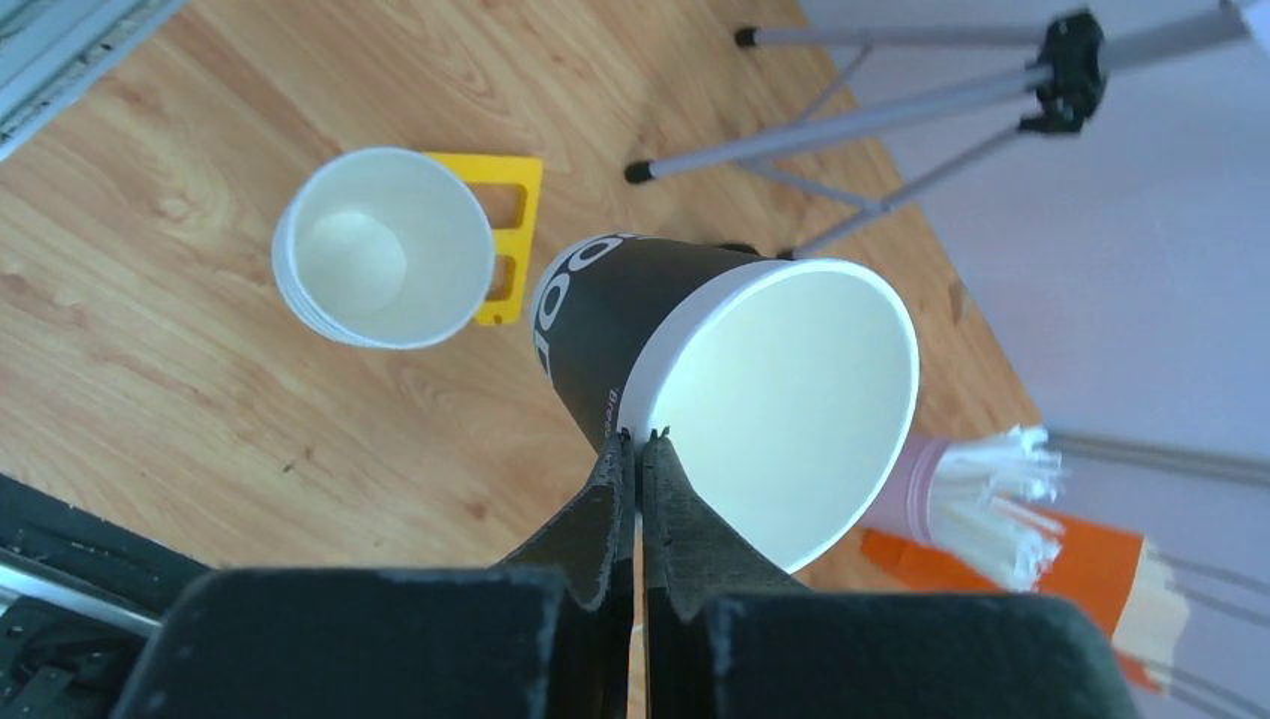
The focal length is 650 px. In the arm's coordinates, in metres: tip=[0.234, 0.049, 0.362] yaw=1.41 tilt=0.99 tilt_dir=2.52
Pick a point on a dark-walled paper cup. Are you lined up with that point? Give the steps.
Dark-walled paper cup: pixel (598, 337)
Spot straight below the gripper: (343, 367)
Gap right in the image ~ 0.005 m
Gap up in the image ~ 0.024 m
Image right, in the arm's axes = (cos(yaw), sin(yaw)) = (cos(1.41), sin(1.41)) = (0.160, 0.987)
Image up, in the arm's axes = (-sin(yaw), cos(yaw)) = (-0.987, 0.160)
Move = gap right * image right + gap up * image up = 0.005 * (0.160, 0.987) + 0.024 * (-0.987, 0.160) = (-0.023, 0.009) m
New position = tip + move = (0.234, 0.049) + (-0.023, 0.009) = (0.211, 0.058) m
Length of the move = sqrt((-0.023)**2 + 0.009**2) = 0.025 m
Lined up (within 0.02 m)? 0.025 >= 0.02, so no
